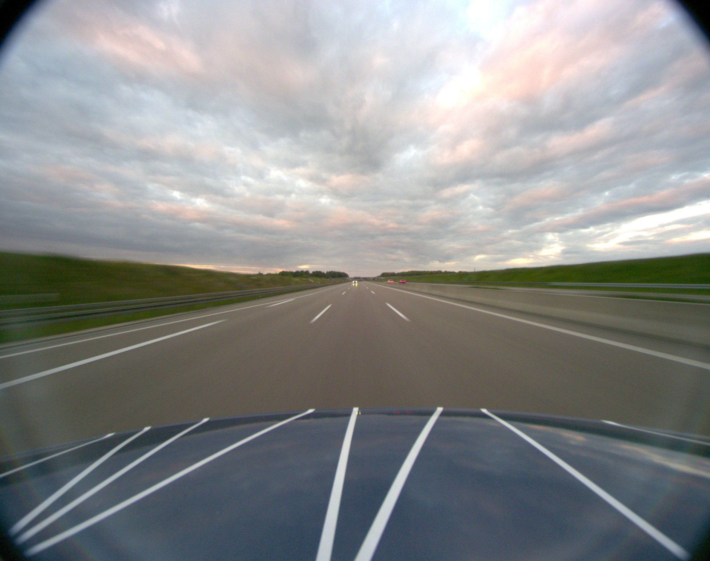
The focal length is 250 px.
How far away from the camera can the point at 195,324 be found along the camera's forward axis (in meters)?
10.4

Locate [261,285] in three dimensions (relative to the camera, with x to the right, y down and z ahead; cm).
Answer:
(-1313, 27, 3437)

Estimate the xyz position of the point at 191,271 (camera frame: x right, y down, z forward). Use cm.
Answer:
(-1568, -118, 2377)

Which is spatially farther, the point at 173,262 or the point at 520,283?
the point at 520,283

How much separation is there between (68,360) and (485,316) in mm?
12954

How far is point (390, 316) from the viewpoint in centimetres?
1125

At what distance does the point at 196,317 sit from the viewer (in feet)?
40.7

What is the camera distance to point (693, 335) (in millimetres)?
4977

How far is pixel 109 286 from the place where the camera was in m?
14.4

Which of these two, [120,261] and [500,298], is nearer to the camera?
[500,298]

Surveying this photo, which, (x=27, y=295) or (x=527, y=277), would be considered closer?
(x=27, y=295)

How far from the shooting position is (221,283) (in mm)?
26088

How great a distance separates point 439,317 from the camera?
10525 mm

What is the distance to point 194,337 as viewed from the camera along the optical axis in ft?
25.7

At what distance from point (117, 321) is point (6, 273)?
5.08m

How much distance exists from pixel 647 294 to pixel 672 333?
2365 centimetres

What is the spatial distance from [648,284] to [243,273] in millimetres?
45697

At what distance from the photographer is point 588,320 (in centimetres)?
722

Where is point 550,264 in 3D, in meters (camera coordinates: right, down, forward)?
(34.13, -3.30, 43.86)

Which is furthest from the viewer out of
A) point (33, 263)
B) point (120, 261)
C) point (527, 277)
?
point (527, 277)

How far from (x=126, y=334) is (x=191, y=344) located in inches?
146

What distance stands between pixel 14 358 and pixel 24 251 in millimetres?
10653

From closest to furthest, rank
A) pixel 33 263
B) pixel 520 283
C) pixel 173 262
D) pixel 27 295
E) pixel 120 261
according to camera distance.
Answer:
pixel 27 295, pixel 33 263, pixel 120 261, pixel 173 262, pixel 520 283
